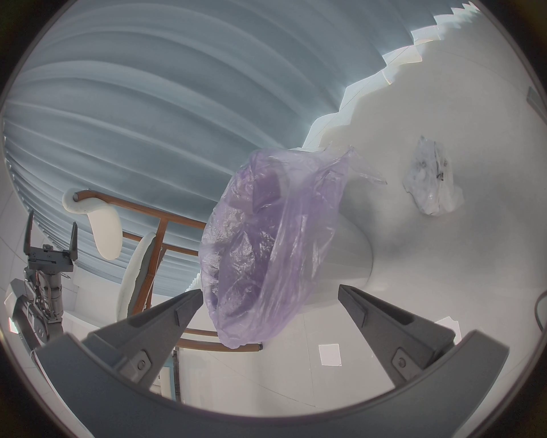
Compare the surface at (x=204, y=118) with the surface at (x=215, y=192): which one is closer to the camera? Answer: The surface at (x=204, y=118)
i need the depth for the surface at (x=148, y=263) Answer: 15.6 inches
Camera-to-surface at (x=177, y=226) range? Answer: 31.0 inches
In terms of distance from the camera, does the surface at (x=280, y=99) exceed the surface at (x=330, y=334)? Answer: Yes
